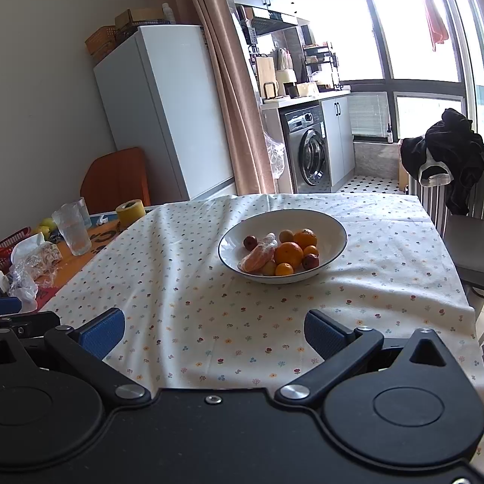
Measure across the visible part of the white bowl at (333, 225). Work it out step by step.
True size ~ 20.7 cm
Edges: (217, 254), (347, 238)
Apparent size = sqrt((347 - 217)**2 + (254 - 238)**2) = 131 px
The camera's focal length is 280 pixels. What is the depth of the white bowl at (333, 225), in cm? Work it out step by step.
Distance = focal length * true size / apparent size = 280 * 20.7 / 131 = 44.2 cm
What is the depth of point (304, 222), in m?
0.498
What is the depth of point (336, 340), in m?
0.096
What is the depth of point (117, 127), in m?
1.418
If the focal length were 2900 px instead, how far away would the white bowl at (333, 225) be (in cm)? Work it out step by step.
Distance = focal length * true size / apparent size = 2900 * 20.7 / 131 = 458.2 cm
